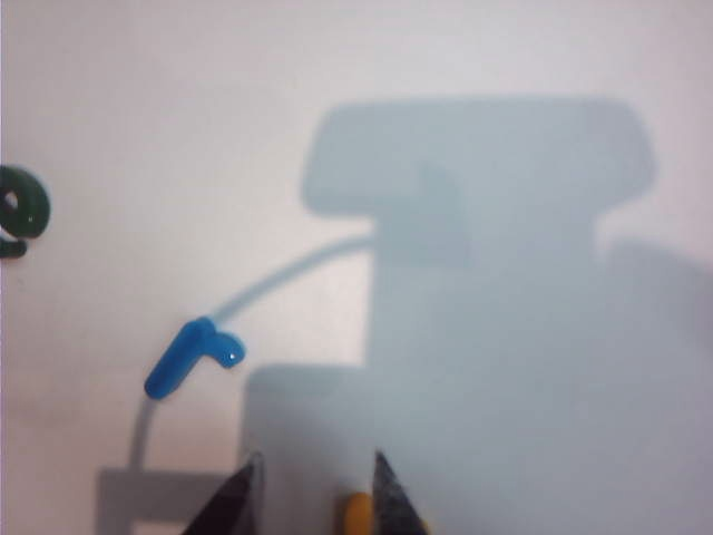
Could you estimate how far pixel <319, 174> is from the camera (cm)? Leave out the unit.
12.5

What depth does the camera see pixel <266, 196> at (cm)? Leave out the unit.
12.7

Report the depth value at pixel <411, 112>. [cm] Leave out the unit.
12.2

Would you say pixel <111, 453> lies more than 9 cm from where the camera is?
Yes

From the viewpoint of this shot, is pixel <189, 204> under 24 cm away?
Yes

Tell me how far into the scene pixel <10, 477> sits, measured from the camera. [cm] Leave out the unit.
13.7

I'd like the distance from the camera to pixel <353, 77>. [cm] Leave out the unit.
12.3

